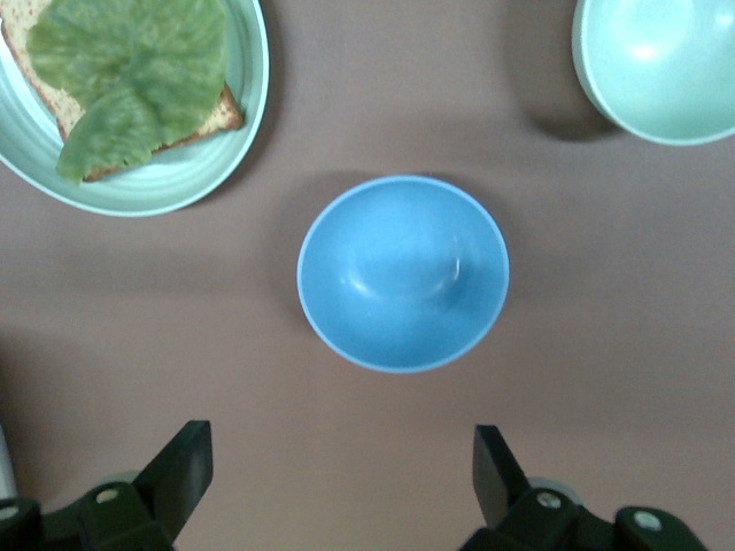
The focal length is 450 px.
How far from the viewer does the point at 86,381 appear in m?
0.376

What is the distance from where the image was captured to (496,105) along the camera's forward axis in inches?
11.75

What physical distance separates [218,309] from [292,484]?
0.186 m

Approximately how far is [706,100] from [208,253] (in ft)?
1.151

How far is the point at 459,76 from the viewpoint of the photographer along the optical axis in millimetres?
293

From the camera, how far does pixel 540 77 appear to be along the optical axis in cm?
29.2

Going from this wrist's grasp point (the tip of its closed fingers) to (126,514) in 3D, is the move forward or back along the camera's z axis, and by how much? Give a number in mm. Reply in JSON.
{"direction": "back", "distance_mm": 69}

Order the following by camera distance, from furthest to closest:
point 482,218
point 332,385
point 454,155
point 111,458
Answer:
point 111,458, point 332,385, point 454,155, point 482,218

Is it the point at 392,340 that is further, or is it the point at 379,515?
the point at 379,515

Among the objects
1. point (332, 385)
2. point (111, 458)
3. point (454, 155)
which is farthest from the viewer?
point (111, 458)

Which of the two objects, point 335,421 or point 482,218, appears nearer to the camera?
point 482,218

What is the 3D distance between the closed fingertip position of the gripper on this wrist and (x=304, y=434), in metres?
0.247

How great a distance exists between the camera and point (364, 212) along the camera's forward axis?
0.303 meters

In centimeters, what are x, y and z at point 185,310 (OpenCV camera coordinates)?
(-14.8, 2.4, 35.3)

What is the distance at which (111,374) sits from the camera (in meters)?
0.374

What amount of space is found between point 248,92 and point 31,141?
0.491 ft

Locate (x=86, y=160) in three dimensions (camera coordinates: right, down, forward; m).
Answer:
(-0.176, -0.075, 0.274)

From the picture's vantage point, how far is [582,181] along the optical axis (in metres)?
0.316

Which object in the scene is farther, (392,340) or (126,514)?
(392,340)

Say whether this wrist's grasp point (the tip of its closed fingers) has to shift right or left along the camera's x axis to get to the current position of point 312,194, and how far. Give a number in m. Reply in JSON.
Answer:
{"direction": "left", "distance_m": 0.032}

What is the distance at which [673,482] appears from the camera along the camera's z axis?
1.350 feet

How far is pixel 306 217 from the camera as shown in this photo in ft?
1.074

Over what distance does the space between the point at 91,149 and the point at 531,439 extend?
1.325 feet

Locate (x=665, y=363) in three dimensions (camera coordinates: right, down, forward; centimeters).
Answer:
(24.5, 6.9, 36.7)

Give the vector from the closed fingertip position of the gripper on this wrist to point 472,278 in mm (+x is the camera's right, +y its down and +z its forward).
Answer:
(82, -64, 149)

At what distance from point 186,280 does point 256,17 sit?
19.2 centimetres

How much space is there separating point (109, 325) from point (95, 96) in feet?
0.582
